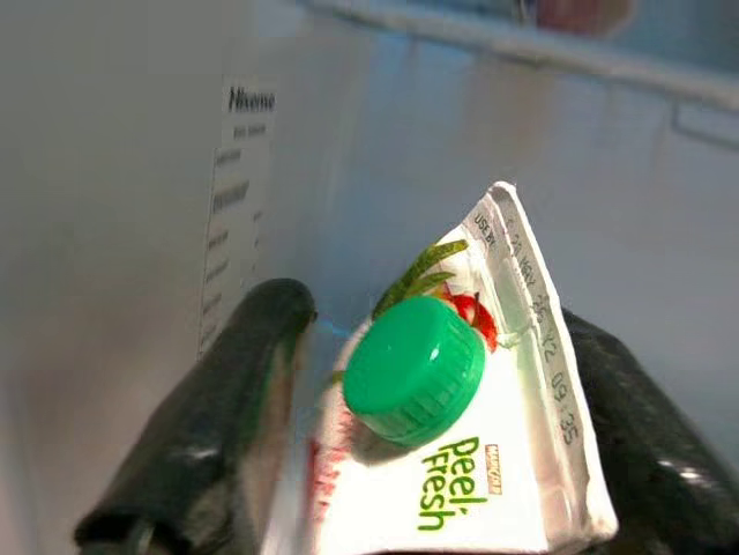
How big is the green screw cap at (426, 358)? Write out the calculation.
Actual size: about 2.4 cm
Endpoints: (368, 426), (461, 318)
Apparent size = sqrt((461 - 368)^2 + (426 - 318)^2) = 143 px
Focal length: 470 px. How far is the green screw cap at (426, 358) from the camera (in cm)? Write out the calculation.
Distance = focal length * actual size / apparent size = 470 * 2.4 / 143 = 7.9 cm
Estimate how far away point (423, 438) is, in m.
0.076
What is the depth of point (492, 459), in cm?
6.9
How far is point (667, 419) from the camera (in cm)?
6.0
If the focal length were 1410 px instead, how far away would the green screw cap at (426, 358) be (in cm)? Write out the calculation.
Distance = focal length * actual size / apparent size = 1410 * 2.4 / 143 = 23.7 cm
